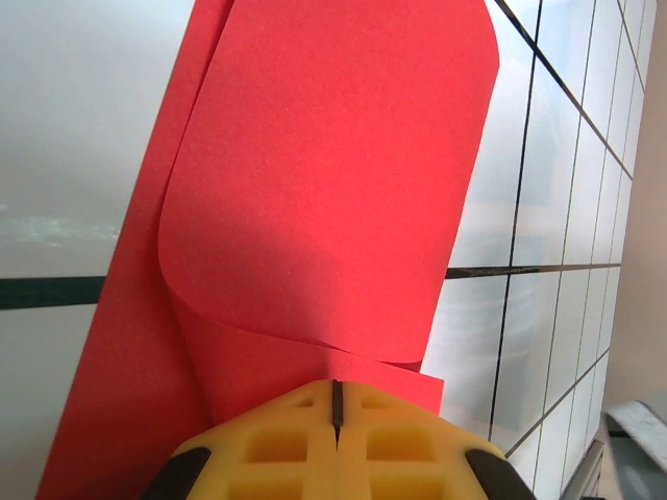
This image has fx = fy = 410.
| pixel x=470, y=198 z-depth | 14.9 cm. |
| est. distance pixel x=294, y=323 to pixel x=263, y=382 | 1.3 cm. |
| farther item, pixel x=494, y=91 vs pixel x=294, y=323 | Pixel x=494, y=91. |
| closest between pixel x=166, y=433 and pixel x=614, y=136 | Pixel x=166, y=433. |
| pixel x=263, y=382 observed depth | 8.2 cm. |
